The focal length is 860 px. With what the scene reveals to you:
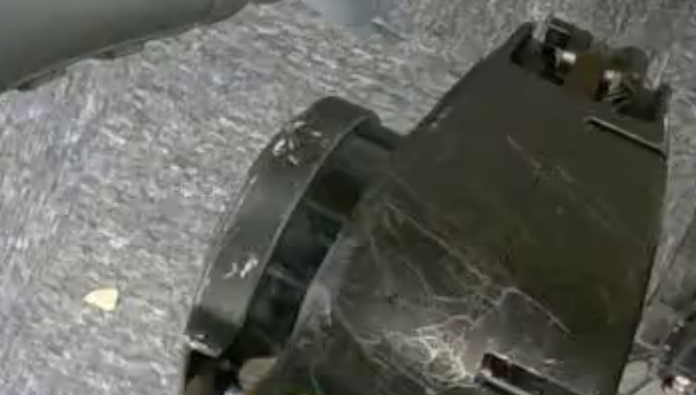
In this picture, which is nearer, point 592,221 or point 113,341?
point 592,221

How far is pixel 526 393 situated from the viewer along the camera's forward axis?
9.49 inches

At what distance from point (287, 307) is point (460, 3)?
526 millimetres

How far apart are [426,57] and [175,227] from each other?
0.946 feet

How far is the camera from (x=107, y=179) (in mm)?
859

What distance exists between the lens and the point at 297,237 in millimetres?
275

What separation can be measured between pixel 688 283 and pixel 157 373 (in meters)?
0.509

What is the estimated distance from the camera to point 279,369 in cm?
23.5

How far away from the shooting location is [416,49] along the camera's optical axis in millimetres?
763

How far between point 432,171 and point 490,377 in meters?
0.072

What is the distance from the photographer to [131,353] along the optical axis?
2.876 ft

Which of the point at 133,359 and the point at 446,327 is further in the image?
the point at 133,359

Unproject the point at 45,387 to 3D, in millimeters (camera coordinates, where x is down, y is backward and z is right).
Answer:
(187, -904, -290)

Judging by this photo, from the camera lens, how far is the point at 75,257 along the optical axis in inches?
34.57

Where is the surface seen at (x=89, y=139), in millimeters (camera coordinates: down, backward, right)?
(-55, -858, -237)

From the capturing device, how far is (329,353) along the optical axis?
0.790 ft

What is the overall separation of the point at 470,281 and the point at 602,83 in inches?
6.20

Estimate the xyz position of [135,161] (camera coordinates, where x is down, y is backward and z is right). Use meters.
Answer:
(-0.034, -0.850, -0.194)

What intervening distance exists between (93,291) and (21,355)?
0.102m

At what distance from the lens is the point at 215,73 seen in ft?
2.678
